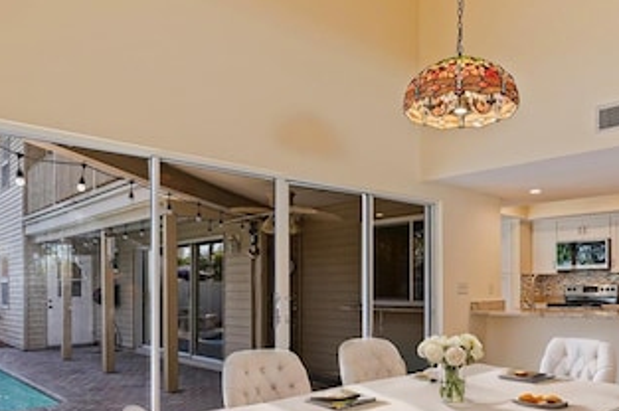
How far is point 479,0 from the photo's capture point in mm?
5050

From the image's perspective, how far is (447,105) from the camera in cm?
245

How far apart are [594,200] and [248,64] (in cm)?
518

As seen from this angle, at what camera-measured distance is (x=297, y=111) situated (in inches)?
179

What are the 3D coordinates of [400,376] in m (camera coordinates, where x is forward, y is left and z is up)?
(3.10, -0.55, -1.04)

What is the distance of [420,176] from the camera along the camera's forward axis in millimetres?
5376

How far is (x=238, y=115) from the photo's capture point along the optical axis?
418cm

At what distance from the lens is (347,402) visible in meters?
2.31

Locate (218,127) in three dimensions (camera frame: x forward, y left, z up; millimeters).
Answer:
(4073, 613, 520)

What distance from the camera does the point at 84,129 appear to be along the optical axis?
3510 mm

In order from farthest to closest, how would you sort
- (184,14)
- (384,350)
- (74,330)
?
(74,330)
(184,14)
(384,350)

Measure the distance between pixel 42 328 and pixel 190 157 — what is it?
1.89 metres

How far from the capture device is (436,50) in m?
5.37

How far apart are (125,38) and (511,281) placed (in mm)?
5872

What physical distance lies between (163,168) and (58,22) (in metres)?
0.99

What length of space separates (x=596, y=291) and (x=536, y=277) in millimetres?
876

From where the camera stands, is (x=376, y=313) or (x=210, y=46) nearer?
(x=210, y=46)

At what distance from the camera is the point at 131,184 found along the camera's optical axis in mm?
4157

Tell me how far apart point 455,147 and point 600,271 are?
3.58 meters

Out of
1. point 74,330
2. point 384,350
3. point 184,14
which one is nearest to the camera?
point 384,350

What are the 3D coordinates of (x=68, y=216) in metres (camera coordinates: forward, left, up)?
(4.41, 1.80, -0.12)

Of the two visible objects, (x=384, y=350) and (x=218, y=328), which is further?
(x=218, y=328)

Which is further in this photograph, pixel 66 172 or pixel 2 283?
pixel 66 172
